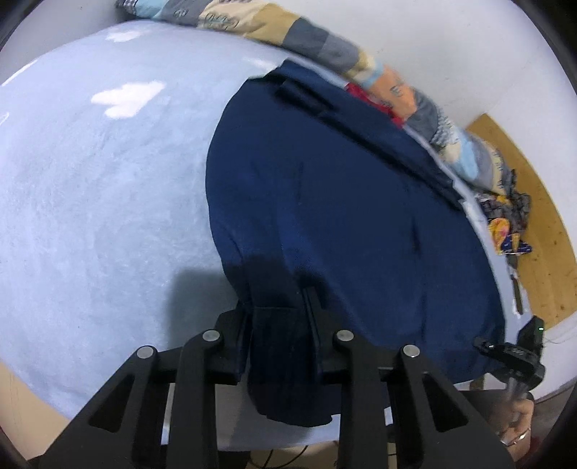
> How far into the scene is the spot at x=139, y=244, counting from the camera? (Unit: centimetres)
It's about 11 centimetres away.
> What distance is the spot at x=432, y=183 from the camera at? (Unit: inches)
It's roughly 13 inches from the lens.
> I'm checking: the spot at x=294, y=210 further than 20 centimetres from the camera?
No.
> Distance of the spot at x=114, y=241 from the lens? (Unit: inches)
About 4 inches from the camera.
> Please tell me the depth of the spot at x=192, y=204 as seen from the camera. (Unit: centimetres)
14 centimetres.
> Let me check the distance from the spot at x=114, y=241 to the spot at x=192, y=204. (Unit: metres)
Around 0.06 metres.
